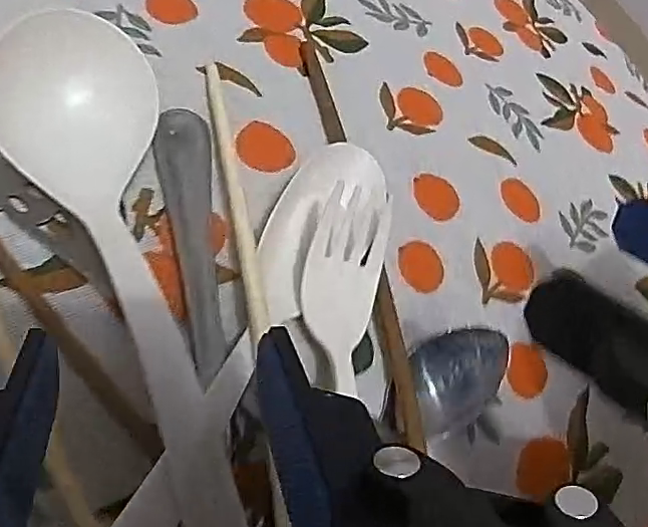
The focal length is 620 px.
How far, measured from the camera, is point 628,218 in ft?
0.606

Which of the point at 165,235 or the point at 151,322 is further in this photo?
the point at 165,235

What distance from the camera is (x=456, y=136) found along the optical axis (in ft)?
0.830

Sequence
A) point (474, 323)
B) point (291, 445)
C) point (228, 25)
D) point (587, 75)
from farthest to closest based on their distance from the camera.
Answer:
point (587, 75), point (228, 25), point (474, 323), point (291, 445)

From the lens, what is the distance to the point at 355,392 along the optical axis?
17.5 centimetres

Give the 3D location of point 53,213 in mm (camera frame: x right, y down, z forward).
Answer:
(-78, -14, 166)

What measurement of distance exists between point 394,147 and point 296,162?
4.5cm

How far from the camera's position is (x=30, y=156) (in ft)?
0.518

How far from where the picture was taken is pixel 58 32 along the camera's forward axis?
172mm

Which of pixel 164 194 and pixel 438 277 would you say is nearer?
pixel 164 194

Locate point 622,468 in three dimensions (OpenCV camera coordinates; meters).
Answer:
(0.119, 0.079, 0.211)

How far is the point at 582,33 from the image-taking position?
0.362 metres

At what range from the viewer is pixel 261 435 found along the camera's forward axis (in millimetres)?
162

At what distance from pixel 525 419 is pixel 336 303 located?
8.1 cm

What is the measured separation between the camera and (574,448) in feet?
0.673

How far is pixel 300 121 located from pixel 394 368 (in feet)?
0.312

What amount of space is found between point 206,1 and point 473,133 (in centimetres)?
12.7

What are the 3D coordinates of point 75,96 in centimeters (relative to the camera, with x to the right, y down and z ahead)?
(-7.4, -5.0, 17.0)

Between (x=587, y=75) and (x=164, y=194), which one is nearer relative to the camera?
(x=164, y=194)

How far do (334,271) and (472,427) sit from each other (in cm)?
6.9

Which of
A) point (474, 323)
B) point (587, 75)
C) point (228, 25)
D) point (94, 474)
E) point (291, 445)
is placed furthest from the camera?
point (587, 75)

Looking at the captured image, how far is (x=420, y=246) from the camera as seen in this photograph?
21.6 centimetres
